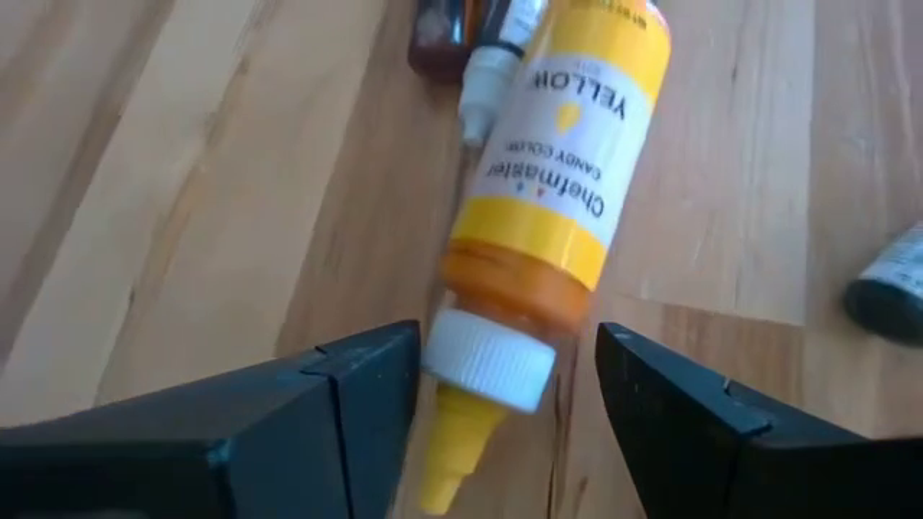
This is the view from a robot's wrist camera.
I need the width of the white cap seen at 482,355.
14 mm

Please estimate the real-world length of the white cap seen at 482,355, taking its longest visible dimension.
26 mm

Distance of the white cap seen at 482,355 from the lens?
91 mm

